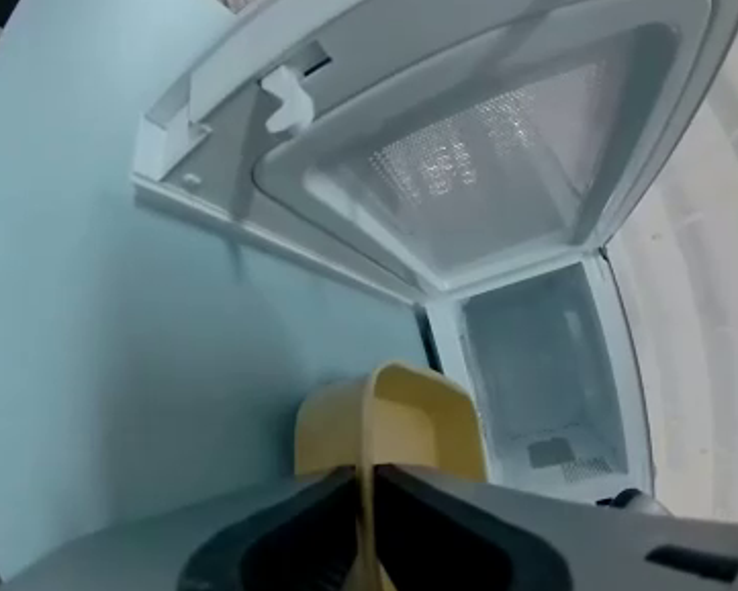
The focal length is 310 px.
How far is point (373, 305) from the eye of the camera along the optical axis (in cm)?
30.6

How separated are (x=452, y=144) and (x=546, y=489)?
0.437 m

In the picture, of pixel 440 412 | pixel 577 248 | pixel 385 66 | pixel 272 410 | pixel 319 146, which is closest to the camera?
pixel 385 66

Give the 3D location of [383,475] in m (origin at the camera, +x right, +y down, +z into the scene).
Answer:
(0.005, 0.059, 0.092)

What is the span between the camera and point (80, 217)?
0.280 ft

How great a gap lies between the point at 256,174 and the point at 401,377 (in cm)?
11.8

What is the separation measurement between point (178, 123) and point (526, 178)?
0.189 m

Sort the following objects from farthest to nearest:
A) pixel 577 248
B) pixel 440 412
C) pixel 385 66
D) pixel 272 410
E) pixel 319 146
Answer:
pixel 577 248 > pixel 440 412 > pixel 272 410 > pixel 319 146 > pixel 385 66

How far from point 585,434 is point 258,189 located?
1.945 feet

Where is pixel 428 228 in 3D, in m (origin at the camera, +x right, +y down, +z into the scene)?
(0.043, -0.049, 0.222)

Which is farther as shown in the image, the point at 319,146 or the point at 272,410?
the point at 272,410

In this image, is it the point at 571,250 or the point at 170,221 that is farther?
the point at 571,250

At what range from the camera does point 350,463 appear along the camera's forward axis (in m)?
0.106

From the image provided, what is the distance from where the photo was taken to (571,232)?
27.1 centimetres

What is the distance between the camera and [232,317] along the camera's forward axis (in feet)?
0.463

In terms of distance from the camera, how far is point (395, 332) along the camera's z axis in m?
0.340

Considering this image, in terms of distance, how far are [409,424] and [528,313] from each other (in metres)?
0.476

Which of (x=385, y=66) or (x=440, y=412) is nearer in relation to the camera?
(x=385, y=66)

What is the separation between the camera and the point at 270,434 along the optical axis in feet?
0.461

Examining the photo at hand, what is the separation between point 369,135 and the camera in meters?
0.115

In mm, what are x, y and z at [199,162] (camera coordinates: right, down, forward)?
(-62, -50, 102)

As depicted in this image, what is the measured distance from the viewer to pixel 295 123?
0.230 feet

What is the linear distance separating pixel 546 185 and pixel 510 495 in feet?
0.634
